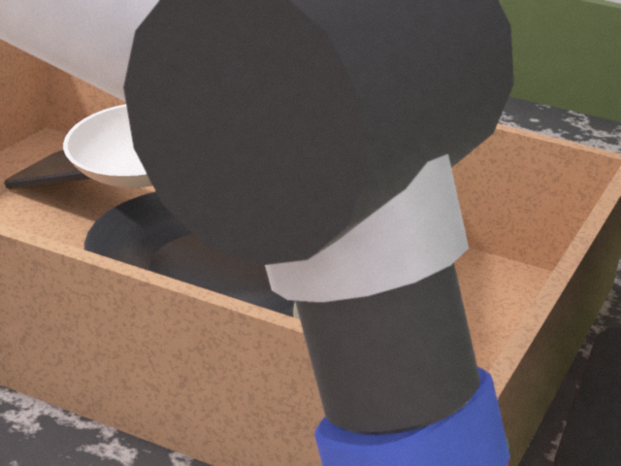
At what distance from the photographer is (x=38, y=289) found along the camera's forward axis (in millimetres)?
800

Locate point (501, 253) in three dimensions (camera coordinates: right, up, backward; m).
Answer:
(0.169, -0.019, -1.083)

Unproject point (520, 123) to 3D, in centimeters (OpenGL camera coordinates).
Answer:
(23.9, 12.4, -138.7)

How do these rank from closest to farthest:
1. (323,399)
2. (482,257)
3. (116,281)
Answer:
(323,399) < (116,281) < (482,257)

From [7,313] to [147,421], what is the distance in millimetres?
121

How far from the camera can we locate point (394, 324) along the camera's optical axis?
44.1 centimetres

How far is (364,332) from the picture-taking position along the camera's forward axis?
44.2cm

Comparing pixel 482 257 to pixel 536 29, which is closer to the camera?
pixel 482 257

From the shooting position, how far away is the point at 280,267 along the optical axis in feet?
1.456

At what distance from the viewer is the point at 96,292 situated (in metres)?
0.779

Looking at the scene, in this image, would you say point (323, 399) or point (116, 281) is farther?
point (116, 281)

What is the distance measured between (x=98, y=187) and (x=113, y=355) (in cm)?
37.0

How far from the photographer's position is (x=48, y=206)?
1094 millimetres

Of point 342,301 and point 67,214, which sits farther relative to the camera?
point 67,214

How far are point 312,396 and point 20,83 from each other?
590 mm

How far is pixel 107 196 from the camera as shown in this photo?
1.122 meters

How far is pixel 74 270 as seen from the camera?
780 mm

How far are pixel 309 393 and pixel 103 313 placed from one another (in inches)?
5.81

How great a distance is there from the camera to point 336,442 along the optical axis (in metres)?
0.462

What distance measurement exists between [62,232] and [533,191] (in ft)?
1.334

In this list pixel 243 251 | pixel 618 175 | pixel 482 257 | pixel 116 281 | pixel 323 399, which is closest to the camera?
pixel 243 251

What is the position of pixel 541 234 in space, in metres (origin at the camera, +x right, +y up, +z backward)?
(0.201, -0.001, -1.059)

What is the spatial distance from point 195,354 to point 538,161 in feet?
1.322
